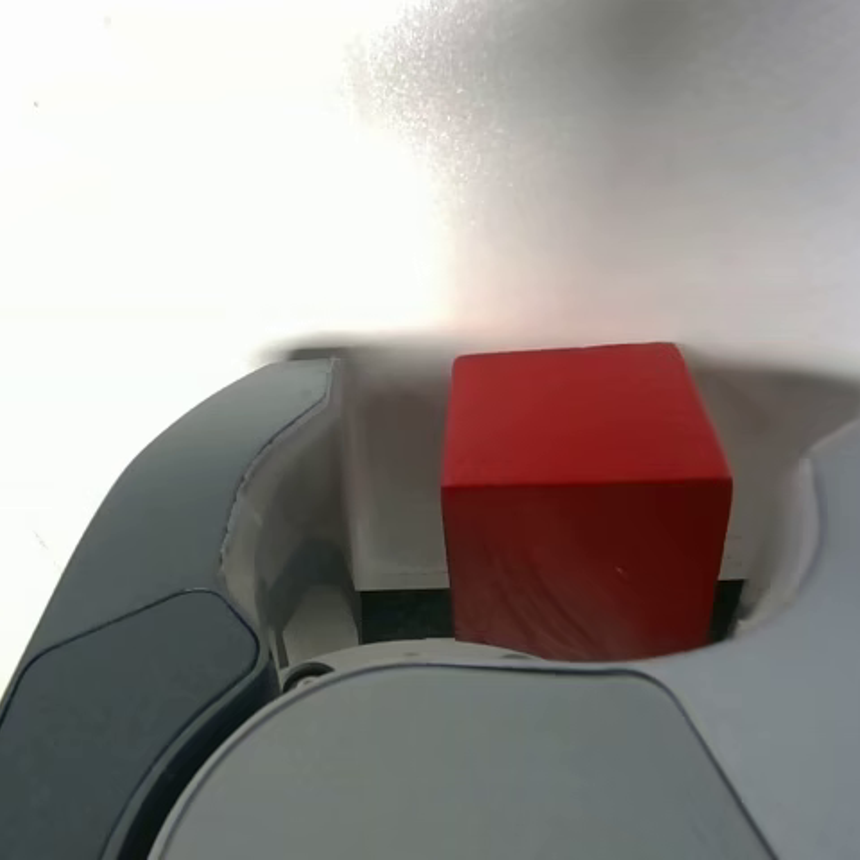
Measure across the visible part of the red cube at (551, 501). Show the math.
Real span ≈ 3.9 cm
Edges: (441, 501), (730, 501)
Span in the image = 730 - 441 = 289 px
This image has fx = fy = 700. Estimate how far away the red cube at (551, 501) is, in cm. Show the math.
Distance from the camera = focal length · real span / span in the image = 700 · 3.9 / 289 = 9.4 cm
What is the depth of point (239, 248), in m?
0.130
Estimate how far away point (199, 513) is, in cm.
8.5
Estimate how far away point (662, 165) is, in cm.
10.9
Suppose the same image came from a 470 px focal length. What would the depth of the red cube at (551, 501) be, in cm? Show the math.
Distance from the camera = focal length · real span / span in the image = 470 · 3.9 / 289 = 6.3 cm
